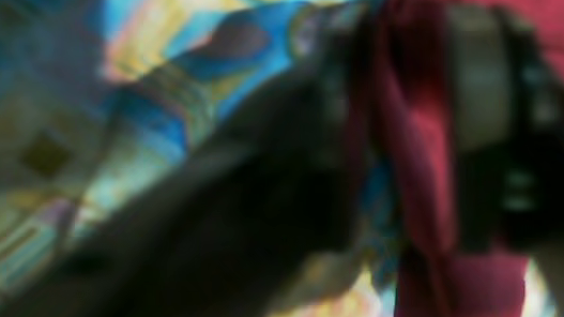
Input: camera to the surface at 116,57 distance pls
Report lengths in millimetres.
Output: About 129 mm
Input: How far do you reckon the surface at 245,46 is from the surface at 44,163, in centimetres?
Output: About 4.6 cm
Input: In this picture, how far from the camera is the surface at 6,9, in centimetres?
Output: About 12.2 cm
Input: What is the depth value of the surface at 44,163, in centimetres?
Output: About 13.5 cm
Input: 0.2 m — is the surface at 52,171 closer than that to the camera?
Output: Yes
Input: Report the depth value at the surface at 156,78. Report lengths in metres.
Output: About 0.133 m
